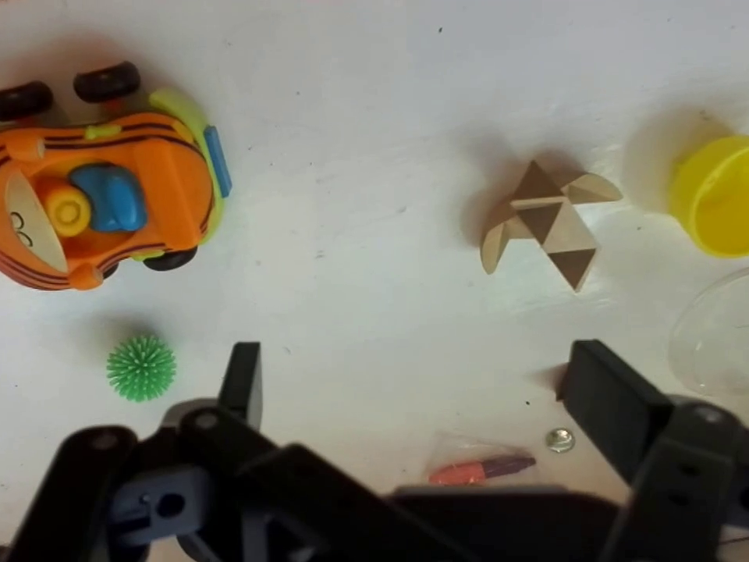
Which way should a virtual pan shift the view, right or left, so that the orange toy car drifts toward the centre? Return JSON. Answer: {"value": "left"}
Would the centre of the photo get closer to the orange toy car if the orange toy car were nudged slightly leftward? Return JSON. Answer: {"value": "no"}
